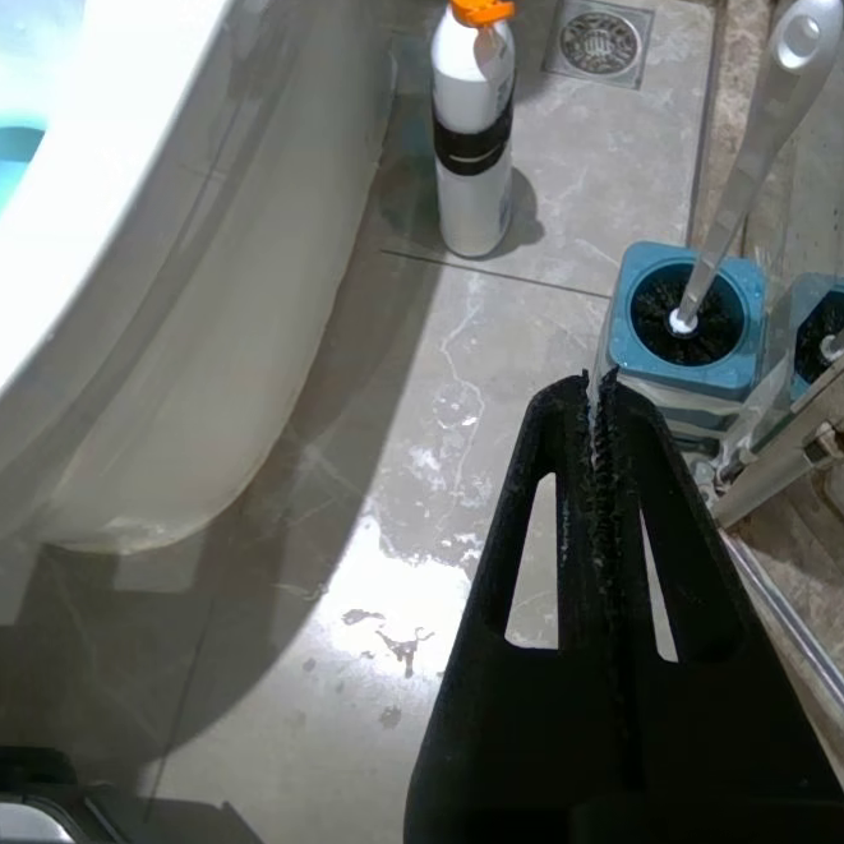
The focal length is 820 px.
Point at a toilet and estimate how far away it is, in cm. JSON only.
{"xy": [258, 310], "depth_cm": 62.0}
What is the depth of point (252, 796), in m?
0.624
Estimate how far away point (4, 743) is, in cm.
63.3
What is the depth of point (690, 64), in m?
0.841
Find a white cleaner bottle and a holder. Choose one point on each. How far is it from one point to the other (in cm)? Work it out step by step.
White cleaner bottle: at (471, 125), depth ≈ 58.6 cm
Holder: at (687, 326), depth ≈ 56.0 cm
Offset across the image ≈ 20.9 cm
Depth offset = 58.6 − 56.0 = 2.6 cm
Total distance = √(offset across the image² + depth offset²) = √(20.9² + 2.6²) = 21.1 cm
